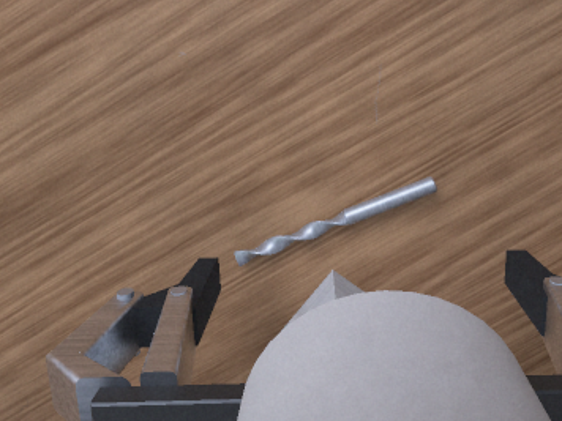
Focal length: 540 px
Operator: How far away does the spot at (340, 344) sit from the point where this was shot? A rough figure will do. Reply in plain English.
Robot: It's roughly 0.09 m from the lens.
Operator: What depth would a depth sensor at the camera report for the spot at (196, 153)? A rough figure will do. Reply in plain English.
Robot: It's about 0.21 m away.
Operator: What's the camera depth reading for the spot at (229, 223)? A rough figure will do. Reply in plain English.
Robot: Approximately 0.22 m.
